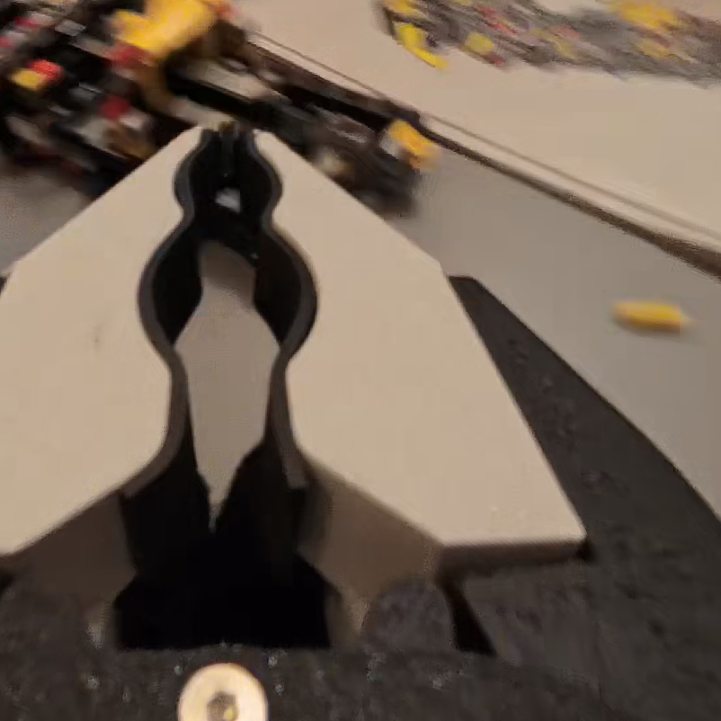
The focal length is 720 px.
Input: Estimate how far from the lens the open instruction booklet seen at x=587, y=98 is.
Output: 29.2 cm
Input: depth of the spot at x=177, y=308
Output: 10.4 cm
Input: Work out how far the spot at x=428, y=34 is from the camera's viewpoint.
Output: 31.3 cm
